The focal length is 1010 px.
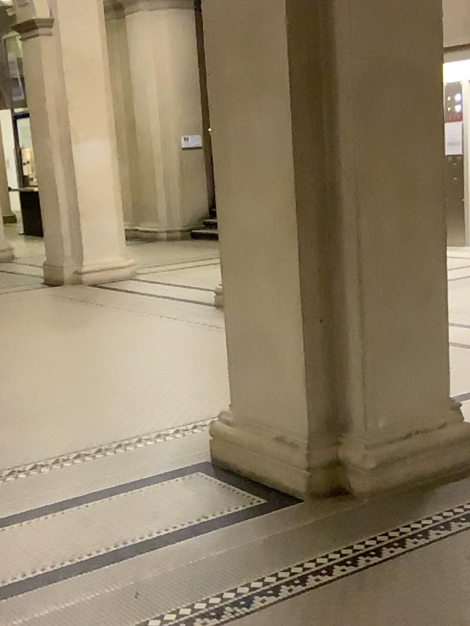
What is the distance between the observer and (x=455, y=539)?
391cm

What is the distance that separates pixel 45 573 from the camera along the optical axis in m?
3.88

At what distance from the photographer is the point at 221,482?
484 centimetres

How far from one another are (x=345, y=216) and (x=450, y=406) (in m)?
1.10

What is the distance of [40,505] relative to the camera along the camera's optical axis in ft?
15.3

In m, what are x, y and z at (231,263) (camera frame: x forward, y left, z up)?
(4.80, 0.02, 0.23)

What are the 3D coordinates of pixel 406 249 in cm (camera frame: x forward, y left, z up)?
(450, -76, 28)

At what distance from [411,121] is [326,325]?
968 mm

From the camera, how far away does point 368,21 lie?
4.35m

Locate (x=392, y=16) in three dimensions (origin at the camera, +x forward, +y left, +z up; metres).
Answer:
(4.35, -0.67, 1.26)

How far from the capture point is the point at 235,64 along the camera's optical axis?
449 cm

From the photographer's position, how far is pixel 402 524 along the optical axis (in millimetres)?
4097

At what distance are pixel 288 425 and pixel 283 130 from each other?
1317 mm

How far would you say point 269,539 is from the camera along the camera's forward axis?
407cm

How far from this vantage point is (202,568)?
151 inches
